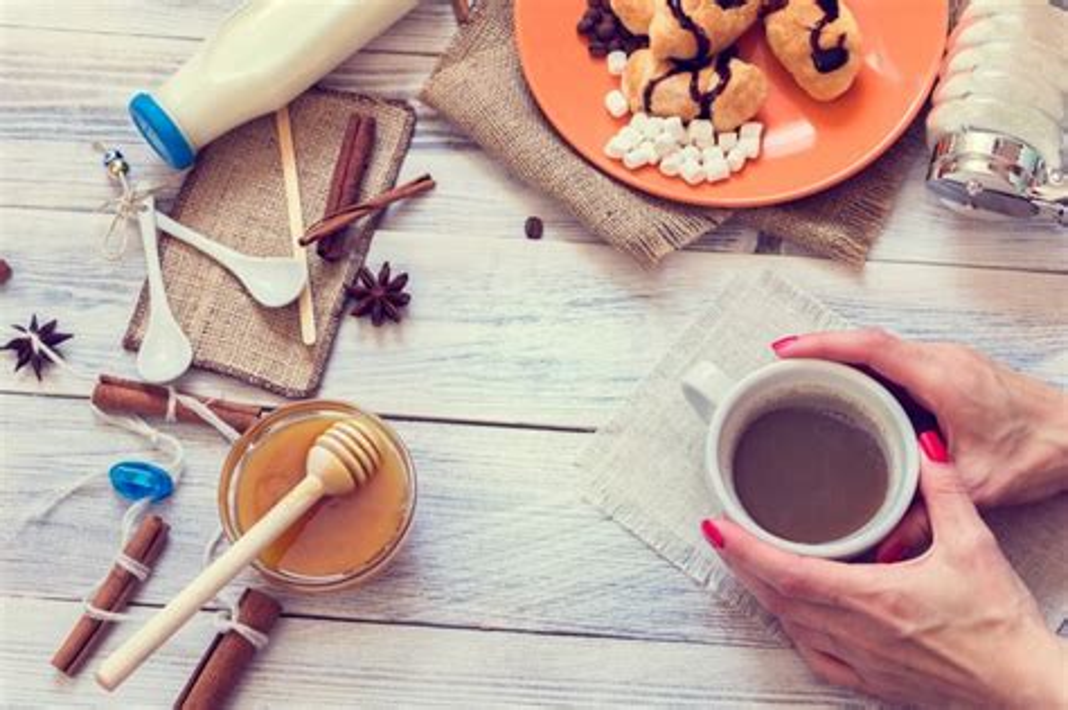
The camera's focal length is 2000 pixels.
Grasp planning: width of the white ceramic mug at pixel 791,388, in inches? 4.5 inches
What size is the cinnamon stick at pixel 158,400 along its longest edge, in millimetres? 84 millimetres
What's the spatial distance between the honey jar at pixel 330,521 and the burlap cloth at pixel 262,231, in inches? 6.4 inches
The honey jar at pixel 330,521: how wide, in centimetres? 8.9 centimetres
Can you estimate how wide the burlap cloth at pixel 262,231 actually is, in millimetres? 95 millimetres
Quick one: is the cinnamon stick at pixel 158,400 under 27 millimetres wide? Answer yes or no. yes
